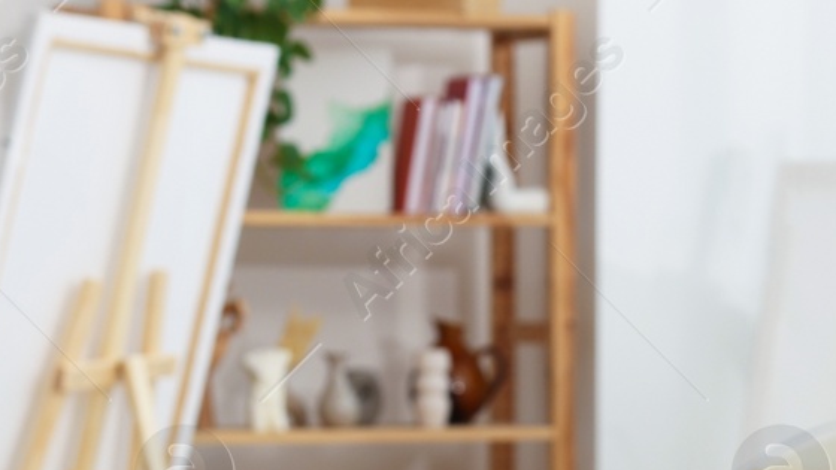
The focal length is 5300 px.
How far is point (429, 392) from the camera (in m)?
7.231
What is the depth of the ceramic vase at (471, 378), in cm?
736.6
